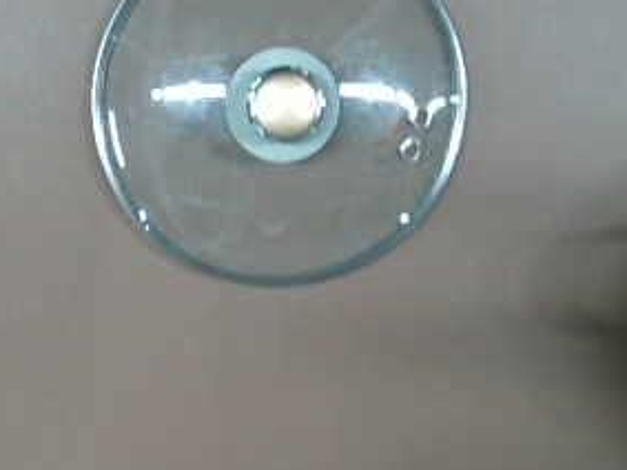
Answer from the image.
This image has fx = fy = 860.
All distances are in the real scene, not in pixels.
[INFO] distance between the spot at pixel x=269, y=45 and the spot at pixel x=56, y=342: 24.7 cm
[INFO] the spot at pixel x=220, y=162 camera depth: 56.9 cm
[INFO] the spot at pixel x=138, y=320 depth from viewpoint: 57.9 cm
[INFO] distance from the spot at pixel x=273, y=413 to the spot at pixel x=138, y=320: 11.4 cm
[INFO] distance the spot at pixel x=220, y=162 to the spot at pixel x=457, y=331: 19.6 cm
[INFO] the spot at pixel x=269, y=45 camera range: 56.1 cm
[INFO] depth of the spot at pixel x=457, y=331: 60.2 cm
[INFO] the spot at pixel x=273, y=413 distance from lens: 59.8 cm
